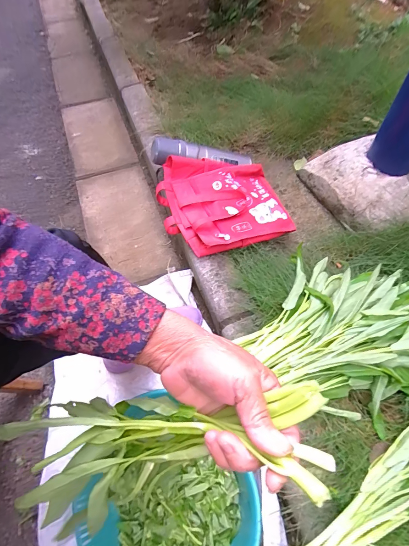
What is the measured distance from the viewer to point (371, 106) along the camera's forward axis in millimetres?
959

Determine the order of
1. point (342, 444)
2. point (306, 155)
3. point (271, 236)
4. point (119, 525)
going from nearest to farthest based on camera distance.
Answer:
point (342, 444), point (119, 525), point (271, 236), point (306, 155)

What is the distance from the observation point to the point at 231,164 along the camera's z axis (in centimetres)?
80.8

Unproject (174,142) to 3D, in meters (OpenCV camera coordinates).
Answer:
(-0.079, -0.336, 0.759)

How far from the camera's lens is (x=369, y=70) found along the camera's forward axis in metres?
1.025

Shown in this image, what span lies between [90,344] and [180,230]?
0.492 metres

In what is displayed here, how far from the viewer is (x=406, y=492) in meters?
0.430

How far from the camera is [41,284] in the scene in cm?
22.4

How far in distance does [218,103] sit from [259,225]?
0.642 meters

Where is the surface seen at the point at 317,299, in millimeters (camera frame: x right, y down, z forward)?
(224, 53, 580)

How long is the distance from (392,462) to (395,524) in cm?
7.6

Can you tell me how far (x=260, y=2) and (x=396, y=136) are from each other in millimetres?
1114

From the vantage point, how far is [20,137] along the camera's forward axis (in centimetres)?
123.3

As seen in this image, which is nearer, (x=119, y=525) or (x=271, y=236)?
(x=119, y=525)

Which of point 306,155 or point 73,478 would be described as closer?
point 73,478

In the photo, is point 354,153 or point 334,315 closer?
point 334,315

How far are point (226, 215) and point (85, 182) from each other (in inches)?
24.88

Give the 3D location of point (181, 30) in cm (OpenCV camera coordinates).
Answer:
(-11.3, -120.6, 146.2)

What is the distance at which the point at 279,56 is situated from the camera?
1215mm

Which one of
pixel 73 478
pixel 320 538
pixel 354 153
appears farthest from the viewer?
pixel 354 153

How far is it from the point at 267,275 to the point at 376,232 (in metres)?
0.301

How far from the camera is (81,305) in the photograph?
0.230 m

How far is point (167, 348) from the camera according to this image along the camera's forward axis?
0.238 m
